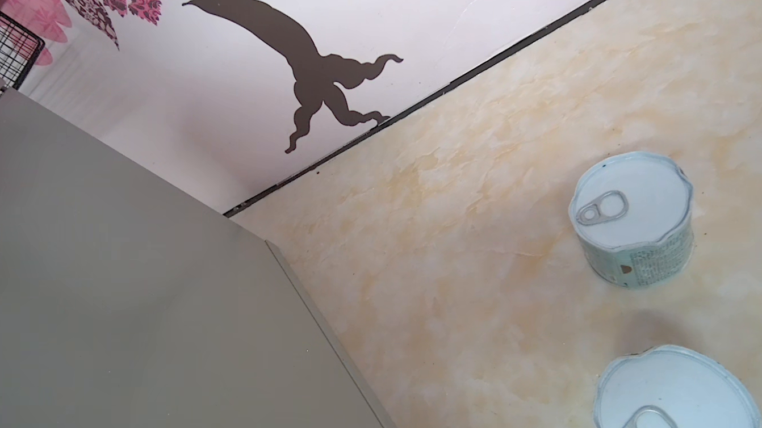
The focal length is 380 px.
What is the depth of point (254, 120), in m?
0.625
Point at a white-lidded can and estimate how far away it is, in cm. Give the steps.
Pixel: (630, 210)
Edge pixels: (630, 153), (631, 287)
Span in the image = √((631 − 630)² + (287 − 153)²) = 134 px
Actual span ≈ 9.1 cm
Distance from the camera = focal length × actual span ÷ span in the image = 380 × 9.1 ÷ 134 = 25.8 cm
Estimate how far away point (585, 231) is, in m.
0.270
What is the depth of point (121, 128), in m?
0.628
